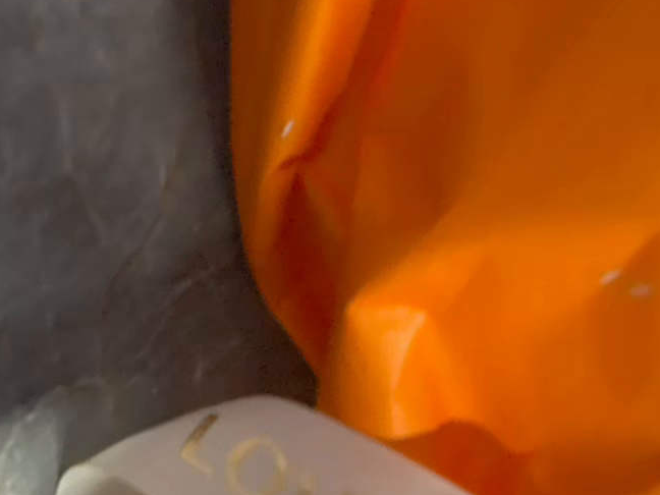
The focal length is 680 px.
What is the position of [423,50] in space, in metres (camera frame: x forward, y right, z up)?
(0.085, 0.010, 0.021)

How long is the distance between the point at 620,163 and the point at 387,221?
0.026 metres

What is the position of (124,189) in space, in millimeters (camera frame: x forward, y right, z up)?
(107, -33, 9)

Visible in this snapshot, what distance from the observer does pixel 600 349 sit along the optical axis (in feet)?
0.308

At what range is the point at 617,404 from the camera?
0.322 feet

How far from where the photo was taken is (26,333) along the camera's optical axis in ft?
0.318

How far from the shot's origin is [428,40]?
0.085 metres

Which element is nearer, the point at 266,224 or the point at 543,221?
the point at 543,221

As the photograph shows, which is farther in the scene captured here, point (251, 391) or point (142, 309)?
point (251, 391)

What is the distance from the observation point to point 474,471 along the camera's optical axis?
114 millimetres

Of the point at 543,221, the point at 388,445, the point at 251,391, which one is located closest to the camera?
the point at 543,221

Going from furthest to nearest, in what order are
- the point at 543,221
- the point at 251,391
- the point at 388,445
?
the point at 251,391 > the point at 388,445 > the point at 543,221

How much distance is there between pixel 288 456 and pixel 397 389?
0.020 metres

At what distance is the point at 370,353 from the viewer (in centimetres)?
10.2

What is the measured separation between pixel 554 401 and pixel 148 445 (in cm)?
6.0

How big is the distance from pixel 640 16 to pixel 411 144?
0.025 meters

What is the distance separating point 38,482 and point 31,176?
0.047 meters

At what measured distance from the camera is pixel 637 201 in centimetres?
8.1

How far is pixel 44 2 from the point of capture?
9.1 cm

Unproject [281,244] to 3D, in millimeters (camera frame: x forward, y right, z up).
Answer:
(122, -9, 0)

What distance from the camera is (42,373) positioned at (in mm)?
100

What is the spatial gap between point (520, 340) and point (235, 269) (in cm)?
5.5
